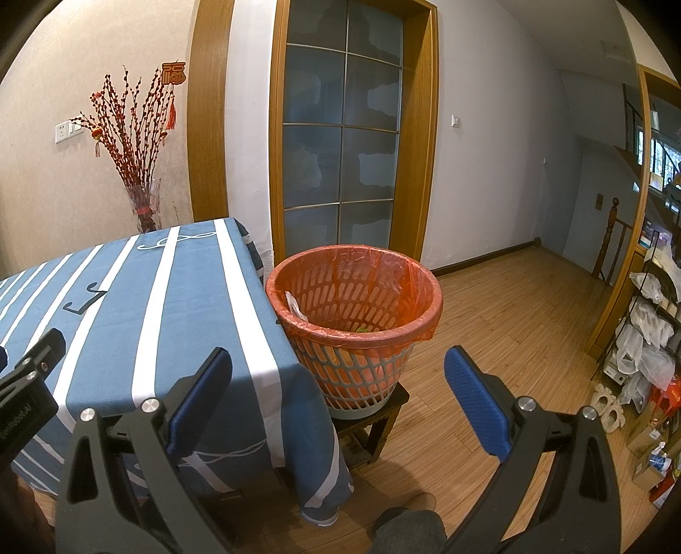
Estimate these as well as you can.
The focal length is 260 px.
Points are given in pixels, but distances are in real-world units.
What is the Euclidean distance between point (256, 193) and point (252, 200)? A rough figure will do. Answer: They're about 3 centimeters apart.
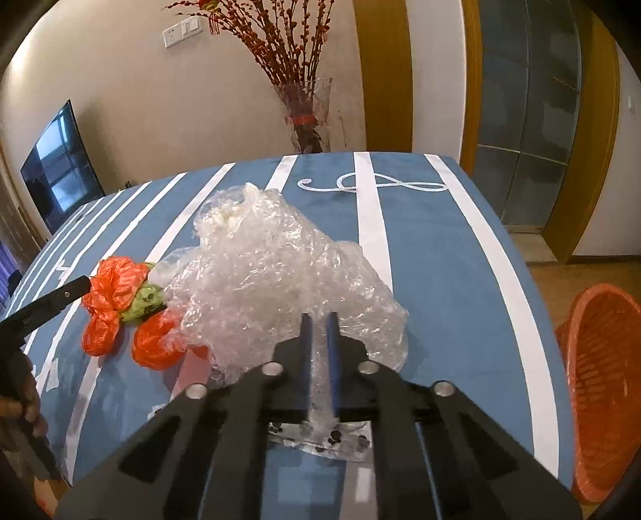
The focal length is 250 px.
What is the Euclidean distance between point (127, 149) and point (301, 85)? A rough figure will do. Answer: They're about 99 centimeters apart.
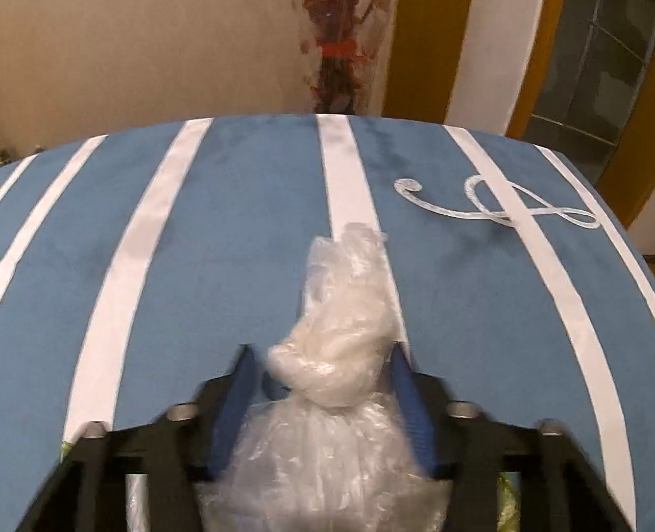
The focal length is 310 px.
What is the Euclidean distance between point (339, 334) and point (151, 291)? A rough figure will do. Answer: They're about 10 centimeters apart.
